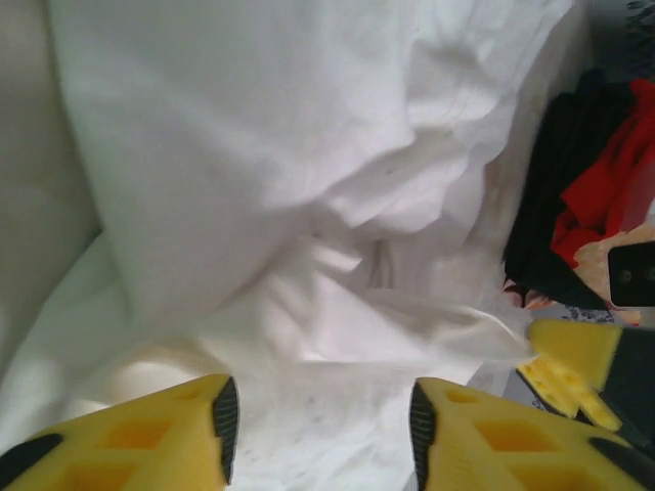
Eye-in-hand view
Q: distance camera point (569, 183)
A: about 0.39 metres
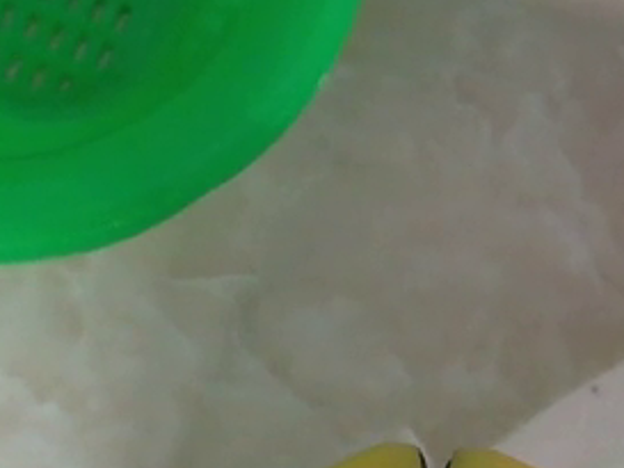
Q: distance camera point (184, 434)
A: about 0.24 metres
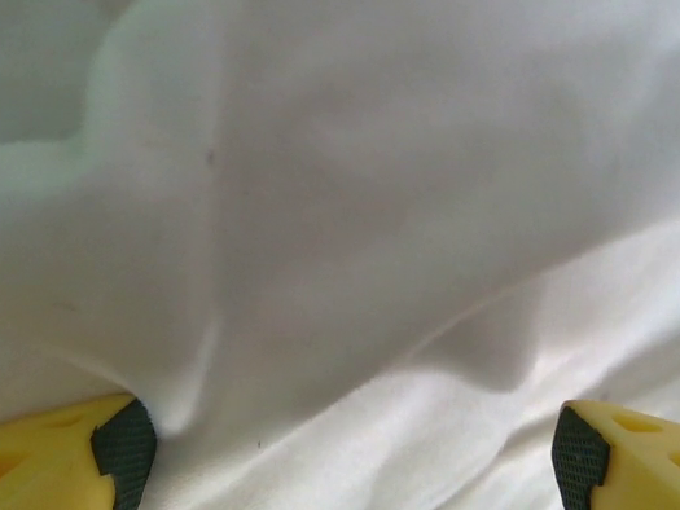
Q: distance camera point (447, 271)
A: about 0.10 metres
